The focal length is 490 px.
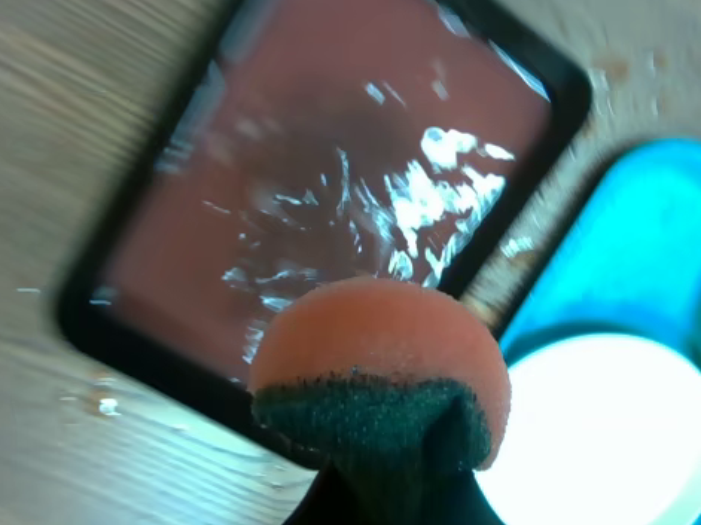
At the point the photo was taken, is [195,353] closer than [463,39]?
No

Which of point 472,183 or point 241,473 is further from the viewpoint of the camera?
point 241,473

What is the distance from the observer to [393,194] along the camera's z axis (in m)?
0.288

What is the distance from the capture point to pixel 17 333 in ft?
1.018

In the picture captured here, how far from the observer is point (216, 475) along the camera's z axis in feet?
1.094

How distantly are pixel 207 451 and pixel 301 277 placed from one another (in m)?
0.137

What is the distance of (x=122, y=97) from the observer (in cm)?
28.0

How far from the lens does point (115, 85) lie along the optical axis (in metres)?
0.278

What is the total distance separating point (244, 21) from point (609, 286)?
10.67 inches

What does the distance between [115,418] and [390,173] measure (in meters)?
0.236

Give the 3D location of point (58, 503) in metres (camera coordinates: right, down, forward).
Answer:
(-0.194, 0.161, 0.338)

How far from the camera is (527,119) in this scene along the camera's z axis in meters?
0.277

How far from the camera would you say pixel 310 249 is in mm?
295

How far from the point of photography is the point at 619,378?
30.9 centimetres

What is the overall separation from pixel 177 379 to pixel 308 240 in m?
0.119

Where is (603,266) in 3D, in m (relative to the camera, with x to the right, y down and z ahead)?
(0.163, 0.003, 0.298)

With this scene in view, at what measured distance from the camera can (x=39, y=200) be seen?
0.292m

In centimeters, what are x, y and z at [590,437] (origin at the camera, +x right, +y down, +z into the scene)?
(16.7, 12.3, 32.1)

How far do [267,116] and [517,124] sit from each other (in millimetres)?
145

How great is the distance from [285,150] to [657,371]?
10.86 inches

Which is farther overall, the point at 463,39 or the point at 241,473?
the point at 241,473
